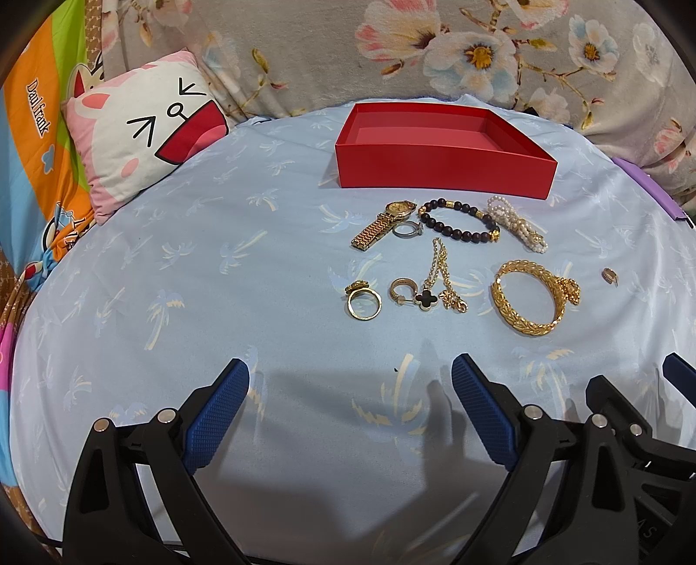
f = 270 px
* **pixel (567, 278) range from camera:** 6.2 in.
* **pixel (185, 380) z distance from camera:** 5.2 in.
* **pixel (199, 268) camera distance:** 8.0 in.
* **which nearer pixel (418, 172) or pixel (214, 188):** Pixel (418, 172).
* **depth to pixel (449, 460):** 3.7 in.
